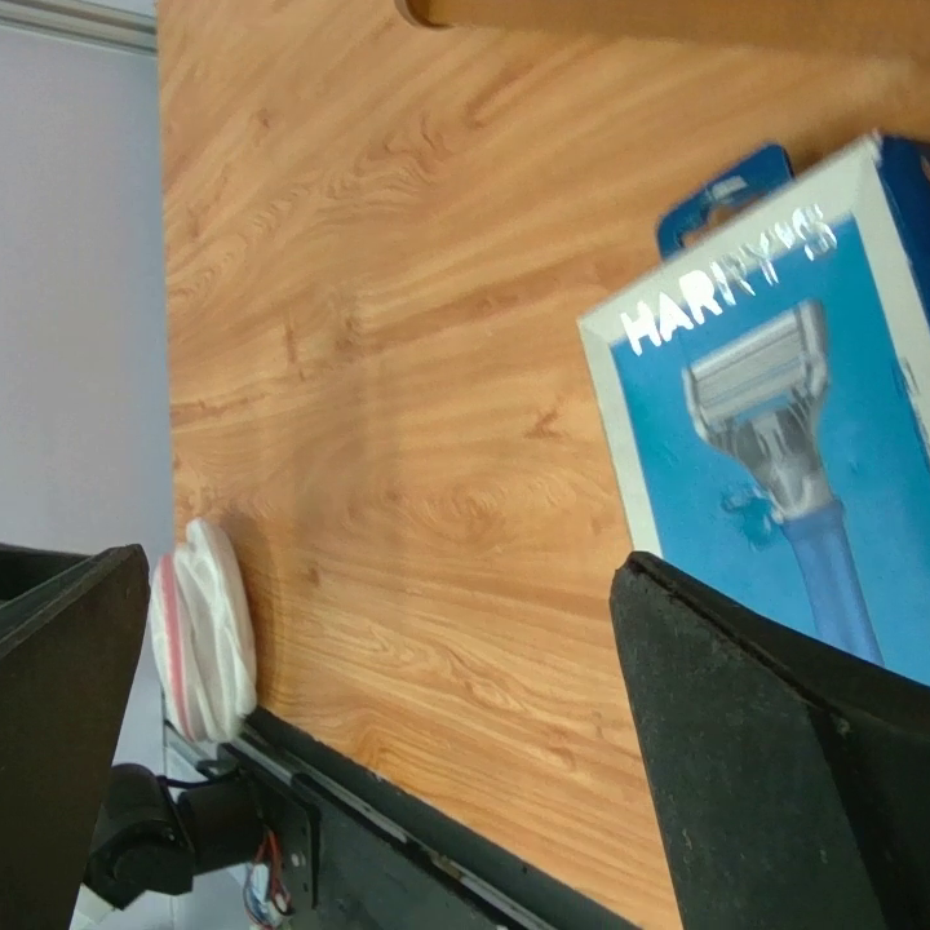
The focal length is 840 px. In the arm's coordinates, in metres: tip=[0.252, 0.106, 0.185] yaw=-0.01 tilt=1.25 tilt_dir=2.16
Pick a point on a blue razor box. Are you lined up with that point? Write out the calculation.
Blue razor box: at (833, 486)
Spot straight below the gripper: (841, 529)
Error right in the image ≈ -0.002 m
Error up in the image ≈ 0.011 m
Image right, in the arm's axes = (cos(yaw), sin(yaw)) = (cos(-0.01), sin(-0.01)) = (1.000, -0.010)
Image up, in the arm's axes = (-sin(yaw), cos(yaw)) = (0.010, 1.000)
Move = error right * image right + error up * image up = -0.002 * (1.000, -0.010) + 0.011 * (0.010, 1.000) = (-0.002, 0.011) m
Goal = tip + move = (0.252, 0.106) + (-0.002, 0.011) = (0.250, 0.117) m
Distance to move = sqrt((-0.002)^2 + 0.011^2) = 0.011 m
Lined up (within 0.02 m)? 0.011 < 0.02, so yes
